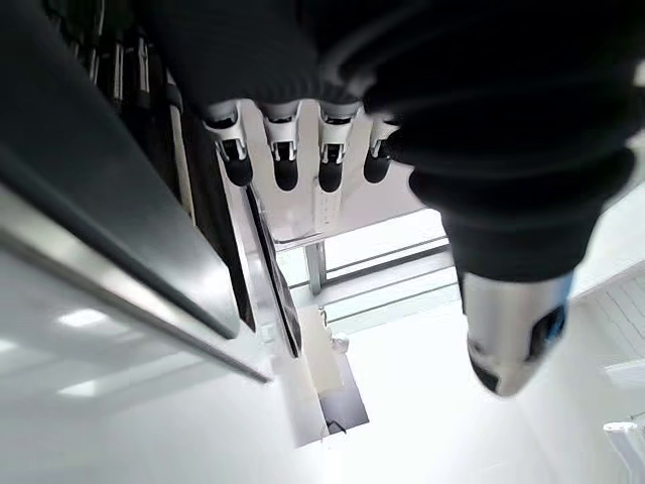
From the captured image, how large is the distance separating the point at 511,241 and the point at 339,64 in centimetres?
4.8

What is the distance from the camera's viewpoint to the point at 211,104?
8.9 centimetres

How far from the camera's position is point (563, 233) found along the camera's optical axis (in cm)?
5.9

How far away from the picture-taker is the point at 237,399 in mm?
134

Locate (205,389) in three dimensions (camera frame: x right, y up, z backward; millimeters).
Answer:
(-38, -41, -100)

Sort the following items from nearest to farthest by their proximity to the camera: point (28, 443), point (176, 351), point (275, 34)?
point (28, 443)
point (275, 34)
point (176, 351)

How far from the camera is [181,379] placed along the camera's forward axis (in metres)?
0.08

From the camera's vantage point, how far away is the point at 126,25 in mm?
132

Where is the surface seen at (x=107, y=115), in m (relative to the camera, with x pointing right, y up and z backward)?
(-0.042, 0.028, -0.062)

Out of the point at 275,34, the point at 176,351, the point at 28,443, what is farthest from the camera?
the point at 176,351

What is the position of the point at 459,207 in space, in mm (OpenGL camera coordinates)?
(26, 10, -62)

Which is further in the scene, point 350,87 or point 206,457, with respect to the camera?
point 206,457

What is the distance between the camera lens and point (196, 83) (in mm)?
76

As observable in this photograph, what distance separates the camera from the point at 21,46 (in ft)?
0.14

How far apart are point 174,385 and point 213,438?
30mm

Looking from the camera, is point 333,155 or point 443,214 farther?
point 333,155

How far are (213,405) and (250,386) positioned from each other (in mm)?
64

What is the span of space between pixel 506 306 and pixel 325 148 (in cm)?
12.1

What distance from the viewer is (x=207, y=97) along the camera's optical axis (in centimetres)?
8.3

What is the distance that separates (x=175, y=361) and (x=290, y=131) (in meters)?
0.11

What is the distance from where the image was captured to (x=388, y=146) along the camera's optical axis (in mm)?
65

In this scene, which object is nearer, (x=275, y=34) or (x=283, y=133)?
(x=275, y=34)

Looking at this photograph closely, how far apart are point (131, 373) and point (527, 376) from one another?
0.340 feet
